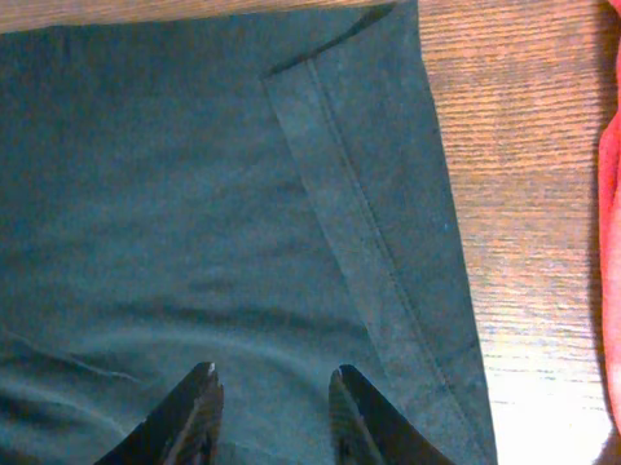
In this picture, how far from the camera is the point at (576, 52)? Answer: 17.8 cm.
In this picture, how far from the camera is the point at (42, 438)? Answer: 23.0 cm.
In this picture, how far from the camera is the point at (56, 153)? Answer: 21.2 cm.
In this picture, how far from the camera is the point at (378, 26)? Answer: 18.7 cm.
